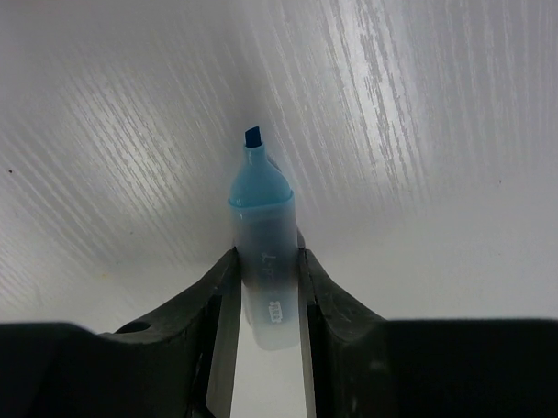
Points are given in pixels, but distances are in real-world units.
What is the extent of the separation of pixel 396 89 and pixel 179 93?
6.9cm

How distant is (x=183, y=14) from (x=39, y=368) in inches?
3.92

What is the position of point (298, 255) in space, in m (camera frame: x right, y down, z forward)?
(0.008, 0.018, 0.142)

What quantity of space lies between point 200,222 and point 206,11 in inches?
2.85

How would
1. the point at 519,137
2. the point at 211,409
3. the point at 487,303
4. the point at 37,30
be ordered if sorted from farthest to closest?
the point at 487,303 > the point at 519,137 > the point at 37,30 > the point at 211,409

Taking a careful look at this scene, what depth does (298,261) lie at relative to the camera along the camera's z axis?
135 millimetres

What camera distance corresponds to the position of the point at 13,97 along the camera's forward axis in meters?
0.113

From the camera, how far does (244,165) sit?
0.414 ft

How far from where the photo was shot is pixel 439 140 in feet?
0.416

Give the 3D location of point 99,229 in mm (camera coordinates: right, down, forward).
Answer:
(-69, 8, 139)

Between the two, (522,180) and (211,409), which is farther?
(522,180)

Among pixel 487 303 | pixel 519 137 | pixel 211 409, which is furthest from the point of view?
pixel 487 303

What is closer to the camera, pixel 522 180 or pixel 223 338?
pixel 223 338

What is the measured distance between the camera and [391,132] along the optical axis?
124mm

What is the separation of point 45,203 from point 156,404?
0.106 metres

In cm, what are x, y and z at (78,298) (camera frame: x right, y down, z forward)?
(-8.7, 3.9, 15.7)

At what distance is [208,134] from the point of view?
0.399ft

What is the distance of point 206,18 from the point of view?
0.341ft

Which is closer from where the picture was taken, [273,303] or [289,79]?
[289,79]

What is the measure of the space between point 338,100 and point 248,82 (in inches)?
1.16

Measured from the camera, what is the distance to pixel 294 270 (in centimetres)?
14.5

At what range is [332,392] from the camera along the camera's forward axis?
0.060 metres

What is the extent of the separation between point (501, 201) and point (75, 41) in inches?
6.24
